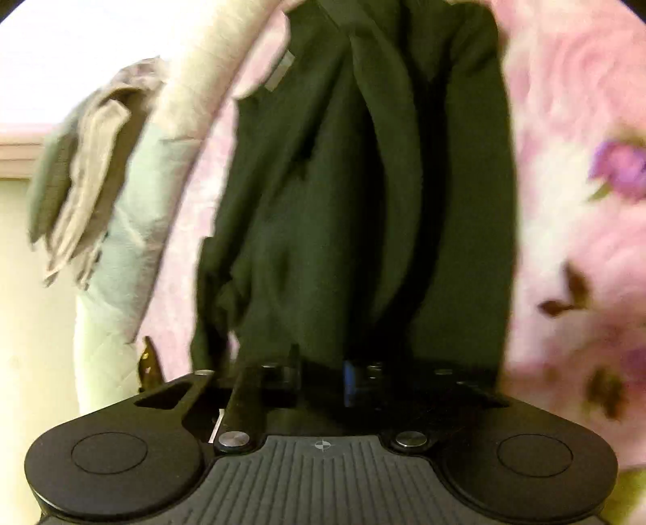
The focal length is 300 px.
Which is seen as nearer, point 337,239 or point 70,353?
point 337,239

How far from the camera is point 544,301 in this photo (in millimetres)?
108

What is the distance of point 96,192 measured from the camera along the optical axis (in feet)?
1.78

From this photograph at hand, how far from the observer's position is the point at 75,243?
0.62 m

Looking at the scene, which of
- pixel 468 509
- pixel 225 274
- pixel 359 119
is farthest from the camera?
pixel 225 274

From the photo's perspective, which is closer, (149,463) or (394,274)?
(149,463)

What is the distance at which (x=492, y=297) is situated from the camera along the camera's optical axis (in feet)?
0.37

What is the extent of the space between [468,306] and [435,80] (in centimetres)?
11.7

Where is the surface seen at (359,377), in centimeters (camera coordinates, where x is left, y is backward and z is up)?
(-1.3, -9.5, -3.2)

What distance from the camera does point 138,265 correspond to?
575 millimetres

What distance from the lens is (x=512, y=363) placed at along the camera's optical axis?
0.12 metres

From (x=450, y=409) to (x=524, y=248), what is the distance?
9.2 centimetres

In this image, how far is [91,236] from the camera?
2.049ft

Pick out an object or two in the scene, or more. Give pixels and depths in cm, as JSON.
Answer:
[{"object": "pale green quilt", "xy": [129, 242], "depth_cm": 56.8}, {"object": "garment", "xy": [363, 202], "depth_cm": 14.8}]

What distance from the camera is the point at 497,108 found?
108mm

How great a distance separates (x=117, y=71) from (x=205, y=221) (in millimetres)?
562

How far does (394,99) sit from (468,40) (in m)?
0.08

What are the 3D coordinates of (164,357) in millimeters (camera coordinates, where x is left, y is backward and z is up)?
(365, -611, -180)
